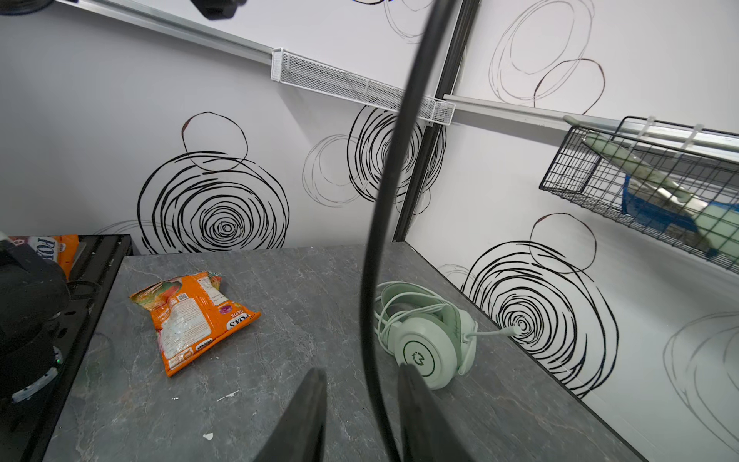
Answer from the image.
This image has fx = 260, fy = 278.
1. Is more or less of the orange snack bag at pixel (196, 316) found on the photo's left half than on its right half?
1: less 2: more
2: more
2. After a top-bottom mirror of this image, would the orange snack bag at pixel (196, 316) sit in the right or left half?
1: left 2: right
1: left
